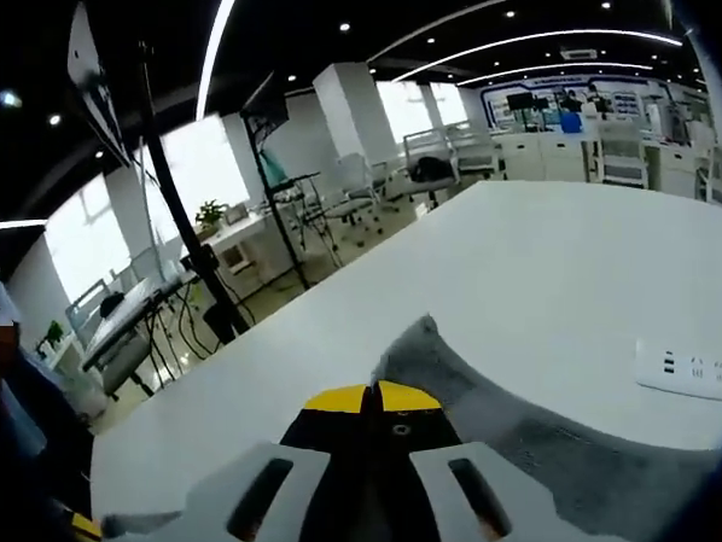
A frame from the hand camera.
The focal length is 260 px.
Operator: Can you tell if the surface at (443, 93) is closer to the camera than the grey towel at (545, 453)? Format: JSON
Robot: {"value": false}
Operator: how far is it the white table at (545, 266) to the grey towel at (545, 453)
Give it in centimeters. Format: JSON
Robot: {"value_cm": 24.1}
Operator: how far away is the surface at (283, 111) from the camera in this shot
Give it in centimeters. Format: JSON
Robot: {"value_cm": 119.9}
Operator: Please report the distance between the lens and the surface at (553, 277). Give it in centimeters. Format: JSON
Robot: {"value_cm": 24.5}
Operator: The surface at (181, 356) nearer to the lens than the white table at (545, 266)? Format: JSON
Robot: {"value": false}
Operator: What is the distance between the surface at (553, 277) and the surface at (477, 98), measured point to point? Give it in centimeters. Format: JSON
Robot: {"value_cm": 767.5}
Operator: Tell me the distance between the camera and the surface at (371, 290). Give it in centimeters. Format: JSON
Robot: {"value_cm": 36.5}
